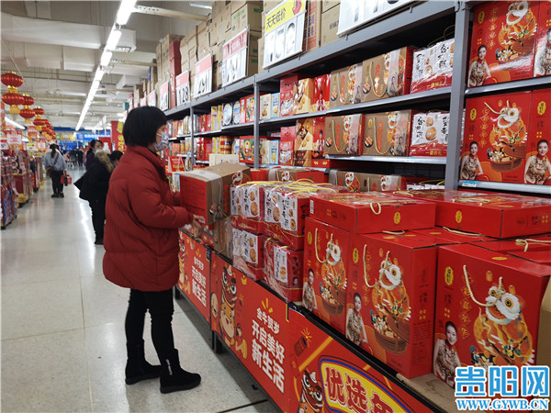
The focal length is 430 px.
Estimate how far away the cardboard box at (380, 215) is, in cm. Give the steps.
Edges: (309, 212), (435, 212)
Real size ~ 51.5 cm
Apparent size = 435 - 309 = 126 px
Distance from the camera = focal length * real size / apparent size = 430 * 51.5 / 126 = 175.8 cm
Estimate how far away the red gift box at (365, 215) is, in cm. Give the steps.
Edges: (309, 212), (435, 212)
Real size ~ 51.5 cm
Apparent size = 435 - 309 = 126 px
Distance from the camera = focal length * real size / apparent size = 430 * 51.5 / 126 = 175.8 cm
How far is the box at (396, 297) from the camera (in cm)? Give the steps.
Edges: (403, 233), (396, 371)
Real size ~ 47.2 cm
Apparent size = sqrt((403 - 396)**2 + (371 - 233)**2) = 138 px
Distance from the camera = focal length * real size / apparent size = 430 * 47.2 / 138 = 147.1 cm
